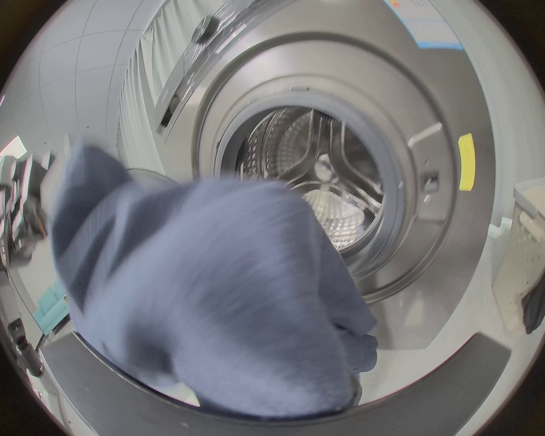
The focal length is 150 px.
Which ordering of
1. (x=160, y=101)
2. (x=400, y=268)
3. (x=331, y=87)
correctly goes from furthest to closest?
(x=160, y=101) > (x=400, y=268) > (x=331, y=87)

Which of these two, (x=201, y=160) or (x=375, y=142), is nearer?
(x=375, y=142)

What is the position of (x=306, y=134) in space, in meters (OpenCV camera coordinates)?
(0.108, -0.269, 0.428)

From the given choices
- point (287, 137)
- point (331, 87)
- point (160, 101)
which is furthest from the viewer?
point (287, 137)

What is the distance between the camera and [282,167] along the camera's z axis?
53.7 centimetres

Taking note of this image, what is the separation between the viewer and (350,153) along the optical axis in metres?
0.382

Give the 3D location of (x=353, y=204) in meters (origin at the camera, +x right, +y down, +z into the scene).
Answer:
(0.268, -0.044, 0.452)

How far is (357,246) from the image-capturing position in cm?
25.7

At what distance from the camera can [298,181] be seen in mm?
516

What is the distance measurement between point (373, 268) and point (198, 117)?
0.400 metres

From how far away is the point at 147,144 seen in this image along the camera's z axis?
3.384 ft

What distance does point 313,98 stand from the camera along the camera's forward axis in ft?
0.443

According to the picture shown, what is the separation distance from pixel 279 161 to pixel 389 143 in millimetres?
450

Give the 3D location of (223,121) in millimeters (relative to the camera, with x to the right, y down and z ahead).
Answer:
(-84, -165, 216)

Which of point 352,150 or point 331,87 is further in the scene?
point 352,150

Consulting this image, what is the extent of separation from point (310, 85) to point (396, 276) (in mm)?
287

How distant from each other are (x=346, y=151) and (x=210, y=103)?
1.222 feet

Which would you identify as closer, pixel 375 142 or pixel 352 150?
pixel 375 142

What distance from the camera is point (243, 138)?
9.92 inches

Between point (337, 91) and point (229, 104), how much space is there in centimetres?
16.4

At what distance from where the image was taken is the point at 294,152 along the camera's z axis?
0.480 m

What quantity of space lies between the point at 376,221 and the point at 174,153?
18.85 inches

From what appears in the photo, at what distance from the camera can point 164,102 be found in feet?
0.799
